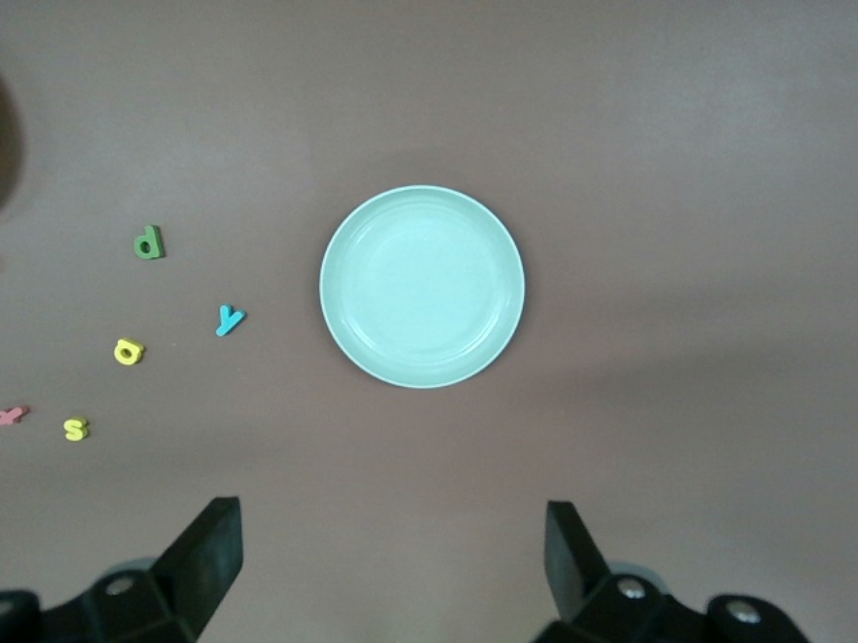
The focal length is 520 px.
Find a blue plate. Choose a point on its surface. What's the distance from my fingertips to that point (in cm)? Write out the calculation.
Where the fingertips would meet: at (398, 512), depth ≈ 16.4 cm
Blue plate: at (421, 284), depth ≈ 52.4 cm
Forward = object depth - fingertip depth = 52.4 - 16.4 = 36.0 cm
Right of the fingertips ≈ 0.0 cm
Down from the fingertips ≈ -9.9 cm
Total distance = sqrt(forward^2 + right^2 + down^2) = sqrt(36.0^2 + 0.0^2 + (-9.9)^2) = 37.3 cm
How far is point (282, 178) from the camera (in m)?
0.506
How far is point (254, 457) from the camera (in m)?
0.571
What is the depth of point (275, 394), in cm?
55.5
